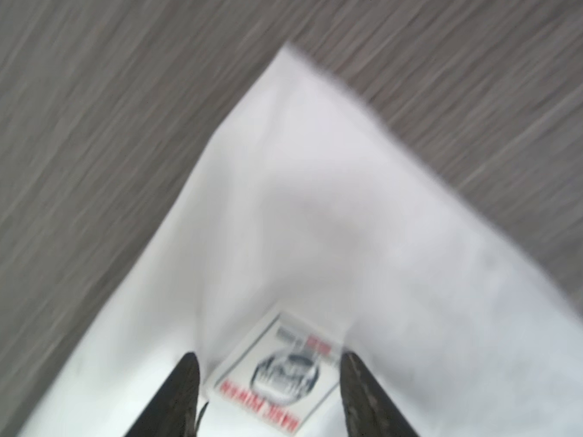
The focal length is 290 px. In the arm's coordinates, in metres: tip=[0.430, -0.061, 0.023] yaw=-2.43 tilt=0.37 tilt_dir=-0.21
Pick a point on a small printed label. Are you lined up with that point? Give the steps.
Small printed label: at (277, 377)
Going straight down, the gripper lands at: (276, 348)
Gap right in the picture ≈ 0.001 m
Gap up in the picture ≈ -0.010 m
Picture right, in the arm's axes = (cos(yaw), sin(yaw)) = (cos(-2.43), sin(-2.43)) = (-0.757, -0.653)
Picture up, in the arm's axes = (-sin(yaw), cos(yaw)) = (0.653, -0.757)
Move = gap right · picture right + gap up · picture up = 0.001 · (-0.757, -0.653) + (-0.010) · (0.653, -0.757) = (-0.007, 0.007) m
Goal = tip + move = (0.430, -0.061) + (-0.007, 0.007) = (0.423, -0.054) m
Distance to move = √((-0.007)² + 0.007²) = 0.010 m
Lined up (within 0.02 m)? 0.010 < 0.02, so yes
